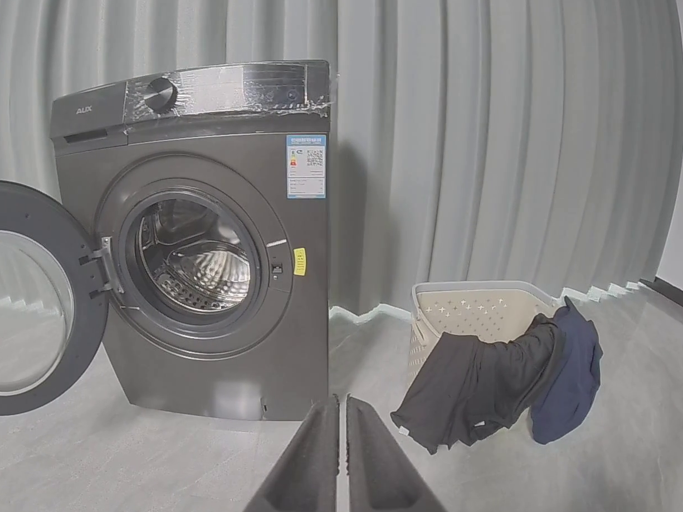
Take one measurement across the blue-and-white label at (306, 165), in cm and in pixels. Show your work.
Actual span ≈ 11.1 cm
Edge pixels: (306, 135), (306, 198)
Span in the image = 198 - 135 = 63 px
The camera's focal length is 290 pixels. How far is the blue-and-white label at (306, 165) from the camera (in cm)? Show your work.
Depth = focal length × actual span / span in the image = 290 × 11.1 / 63 = 51.1 cm
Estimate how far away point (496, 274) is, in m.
1.200
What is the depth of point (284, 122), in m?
0.463
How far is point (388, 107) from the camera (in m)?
0.995
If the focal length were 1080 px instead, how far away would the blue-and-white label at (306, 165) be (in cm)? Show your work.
Depth = focal length × actual span / span in the image = 1080 × 11.1 / 63 = 190.3 cm
